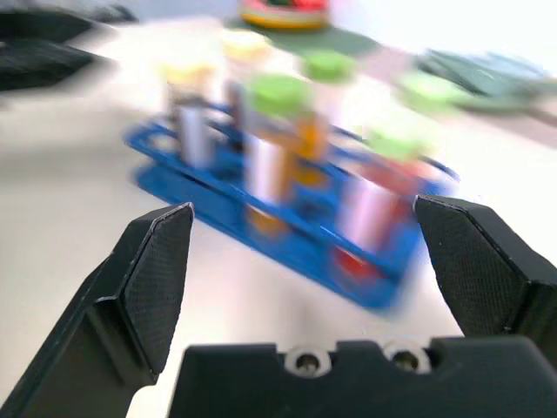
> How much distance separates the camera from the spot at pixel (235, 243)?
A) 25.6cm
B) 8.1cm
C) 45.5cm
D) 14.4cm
A)
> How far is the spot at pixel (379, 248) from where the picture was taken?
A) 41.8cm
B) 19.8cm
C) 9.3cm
B)
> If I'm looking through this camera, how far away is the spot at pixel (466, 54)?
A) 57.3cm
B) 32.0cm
A)
